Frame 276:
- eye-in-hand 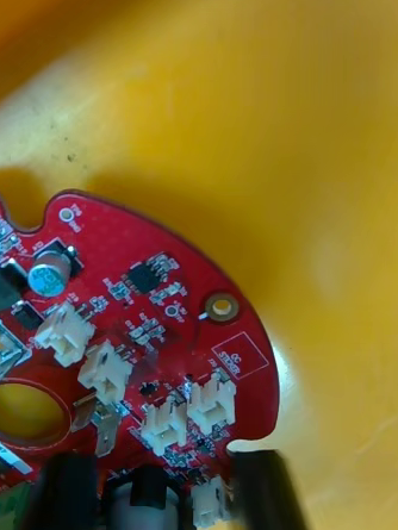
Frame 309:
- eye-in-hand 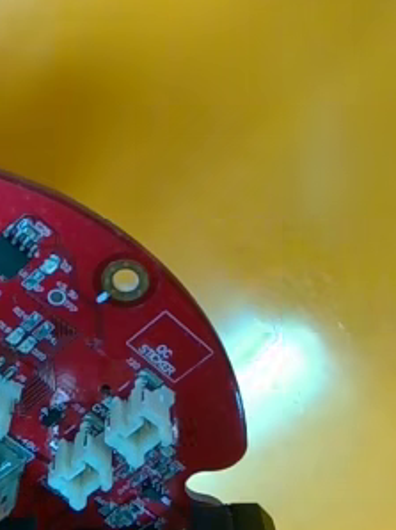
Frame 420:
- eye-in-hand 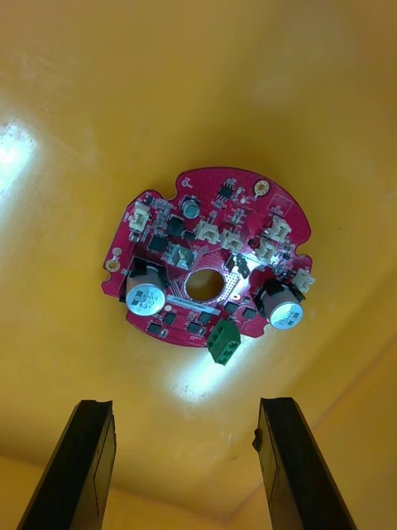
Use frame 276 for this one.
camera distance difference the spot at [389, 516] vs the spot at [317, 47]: 2.3 inches
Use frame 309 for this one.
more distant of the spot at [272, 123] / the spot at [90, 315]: the spot at [272, 123]
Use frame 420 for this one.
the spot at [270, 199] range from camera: 5.3 inches
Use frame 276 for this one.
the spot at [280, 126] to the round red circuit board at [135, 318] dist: 1.8 inches
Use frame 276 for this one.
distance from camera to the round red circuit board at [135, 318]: 3.4 inches
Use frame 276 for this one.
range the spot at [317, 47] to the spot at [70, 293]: 2.5 inches
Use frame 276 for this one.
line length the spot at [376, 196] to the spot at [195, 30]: 1.9 inches
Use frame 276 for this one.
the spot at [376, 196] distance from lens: 3.9 inches
